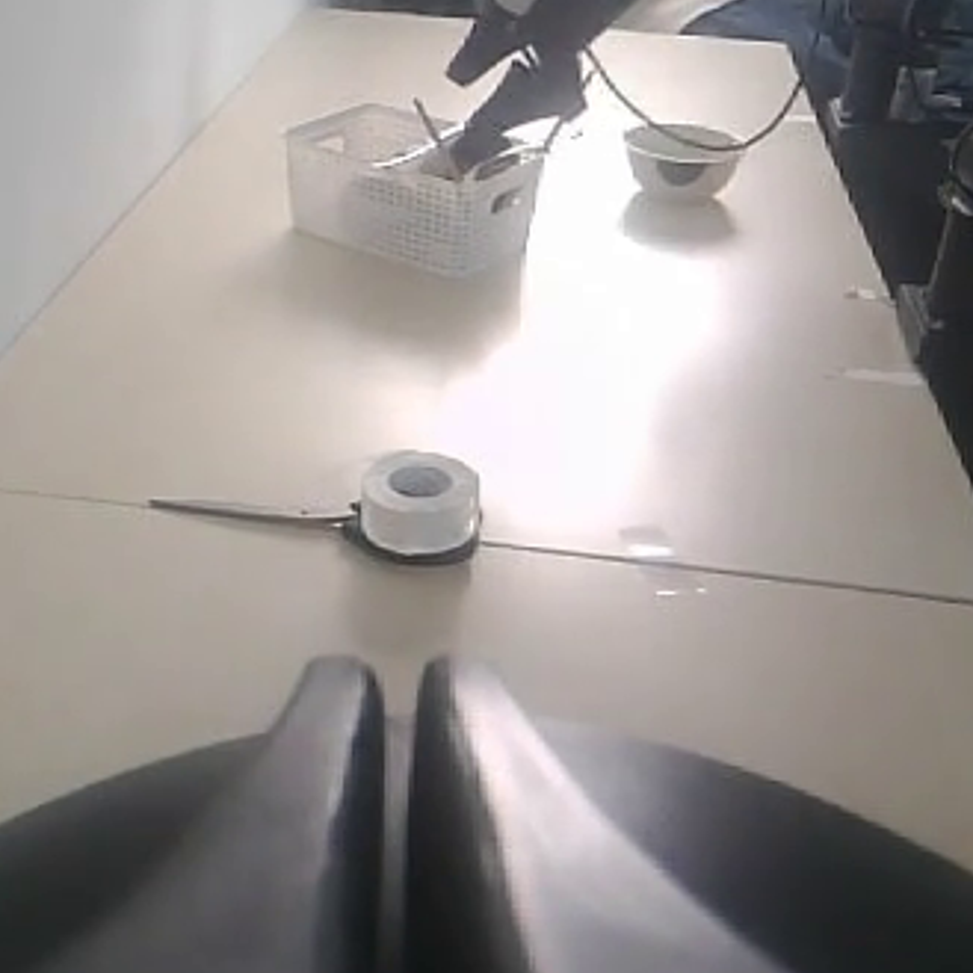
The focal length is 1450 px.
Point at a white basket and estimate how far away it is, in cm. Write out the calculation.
Location: (412, 187)
Edges: (285, 150), (529, 224)
Apparent size = √((529 - 285)² + (224 - 150)²) = 255 px
Physical size ≈ 19.1 cm
Depth = focal length × physical size / apparent size = 1450 × 19.1 / 255 = 108.6 cm
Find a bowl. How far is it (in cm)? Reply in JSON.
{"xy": [684, 155], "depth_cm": 124.1}
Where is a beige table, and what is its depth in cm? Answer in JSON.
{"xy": [66, 646], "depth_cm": 64.5}
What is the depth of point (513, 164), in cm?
108.6
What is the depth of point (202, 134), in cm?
127.9
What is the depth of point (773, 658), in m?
0.665
